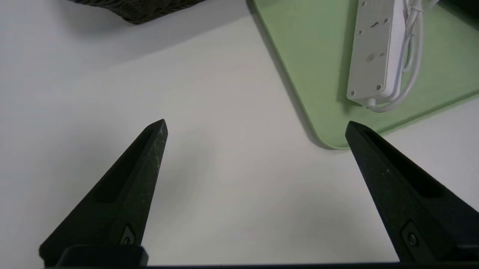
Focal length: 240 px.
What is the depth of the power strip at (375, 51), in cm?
27.4
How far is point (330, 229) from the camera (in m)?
0.286
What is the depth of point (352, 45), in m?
0.327
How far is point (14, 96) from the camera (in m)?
0.327
